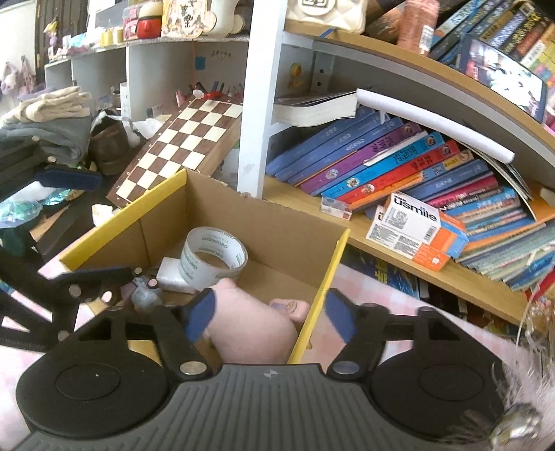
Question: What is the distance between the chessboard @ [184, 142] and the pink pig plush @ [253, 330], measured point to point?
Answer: My estimate is 0.339 meters.

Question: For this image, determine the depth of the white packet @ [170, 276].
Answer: Somewhere near 0.309 meters.

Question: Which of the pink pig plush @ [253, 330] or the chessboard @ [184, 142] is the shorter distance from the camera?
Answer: the pink pig plush

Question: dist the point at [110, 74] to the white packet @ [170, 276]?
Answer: I'd say 0.895 meters.

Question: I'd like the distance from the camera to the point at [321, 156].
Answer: The depth is 0.421 meters.

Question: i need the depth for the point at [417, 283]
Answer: I'd say 0.477 meters.

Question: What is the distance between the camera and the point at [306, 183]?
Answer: I'd say 0.458 meters.

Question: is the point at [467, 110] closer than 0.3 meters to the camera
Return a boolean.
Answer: false

